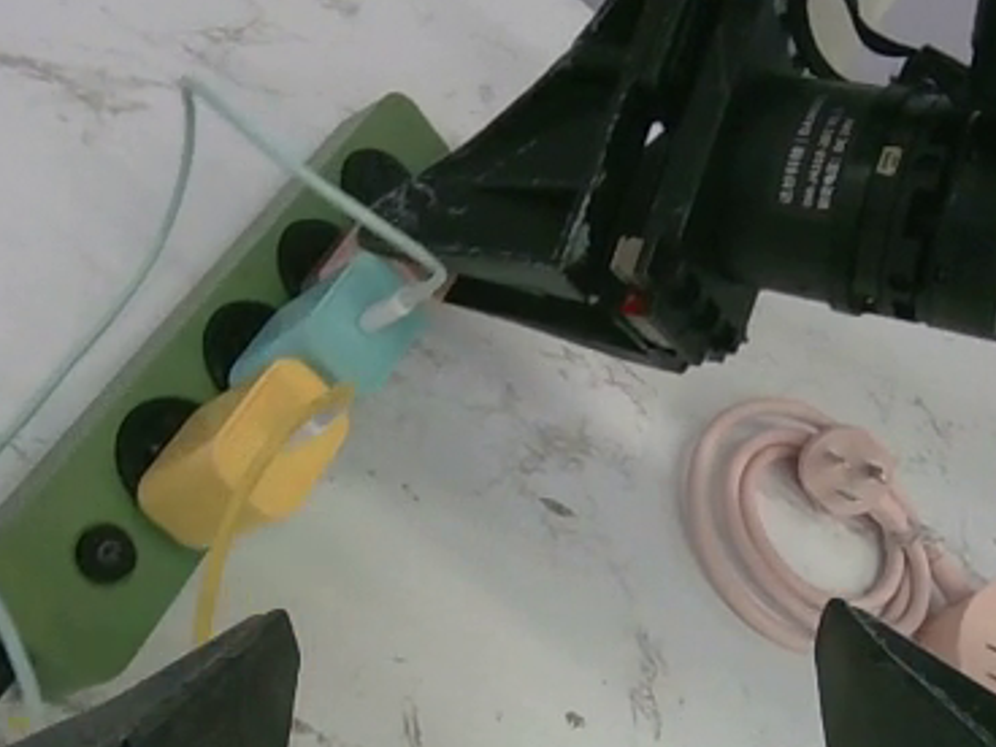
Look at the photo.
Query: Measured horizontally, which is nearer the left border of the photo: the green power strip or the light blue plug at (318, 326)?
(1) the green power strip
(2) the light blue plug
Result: (1) the green power strip
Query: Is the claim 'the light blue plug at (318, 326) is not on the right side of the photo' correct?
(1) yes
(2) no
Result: (1) yes
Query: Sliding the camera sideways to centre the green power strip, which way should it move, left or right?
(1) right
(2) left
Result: (2) left
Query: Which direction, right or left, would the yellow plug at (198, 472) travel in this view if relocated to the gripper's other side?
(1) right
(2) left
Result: (1) right
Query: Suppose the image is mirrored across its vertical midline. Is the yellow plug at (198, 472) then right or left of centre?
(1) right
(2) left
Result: (1) right
